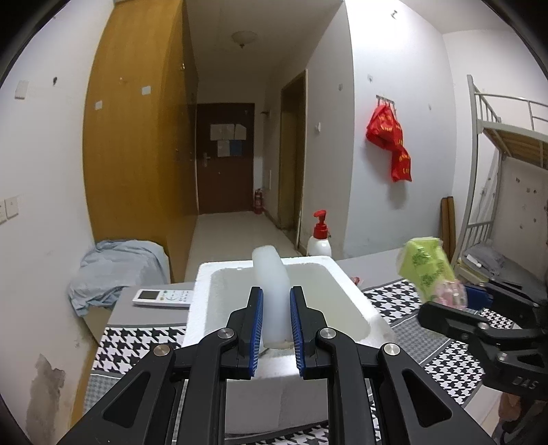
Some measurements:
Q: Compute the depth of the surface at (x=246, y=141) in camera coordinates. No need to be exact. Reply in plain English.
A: The camera is 3.5 m from the surface at (x=246, y=141).
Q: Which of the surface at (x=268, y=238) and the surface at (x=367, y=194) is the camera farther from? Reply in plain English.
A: That's the surface at (x=268, y=238).
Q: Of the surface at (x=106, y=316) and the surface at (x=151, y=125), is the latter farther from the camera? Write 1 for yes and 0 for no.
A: 1
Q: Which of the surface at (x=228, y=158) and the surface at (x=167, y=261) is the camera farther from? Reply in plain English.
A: The surface at (x=228, y=158) is the farther one.
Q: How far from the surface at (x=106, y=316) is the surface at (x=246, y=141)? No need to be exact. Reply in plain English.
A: 3.5 m
